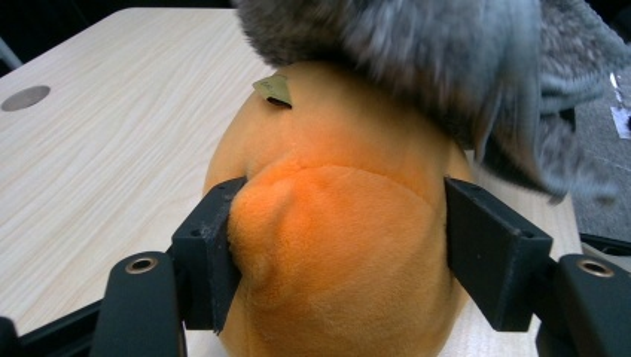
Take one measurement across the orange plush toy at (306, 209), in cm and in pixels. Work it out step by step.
Real size ≈ 5.7 cm
Edges: (231, 209), (445, 209)
Apparent size = 445 − 231 = 214 px
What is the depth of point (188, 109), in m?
0.30
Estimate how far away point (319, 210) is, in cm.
7.6
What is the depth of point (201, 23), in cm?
44.4
